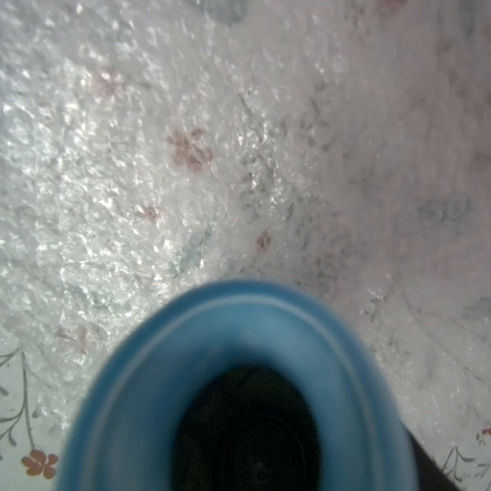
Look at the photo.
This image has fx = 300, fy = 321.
With the gripper as reference, the blue vase sits to the left.
